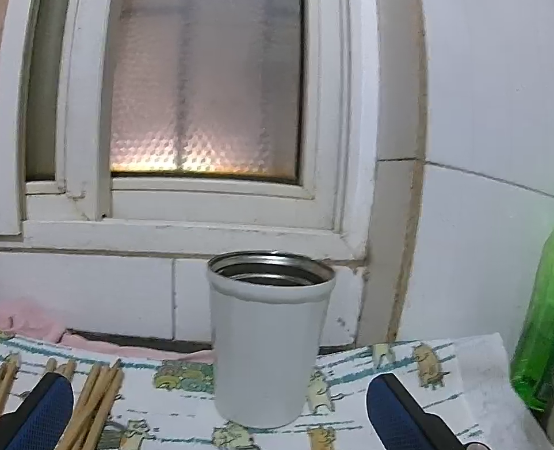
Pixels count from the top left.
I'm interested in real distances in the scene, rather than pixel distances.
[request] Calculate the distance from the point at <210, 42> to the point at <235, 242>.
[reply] 26.5 centimetres.
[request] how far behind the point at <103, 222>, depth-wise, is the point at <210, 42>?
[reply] 5.5 centimetres.
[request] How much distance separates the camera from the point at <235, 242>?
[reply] 37.1 centimetres.
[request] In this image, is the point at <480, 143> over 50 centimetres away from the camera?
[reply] No.
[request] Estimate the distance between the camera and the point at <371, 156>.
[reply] 37.0 centimetres.
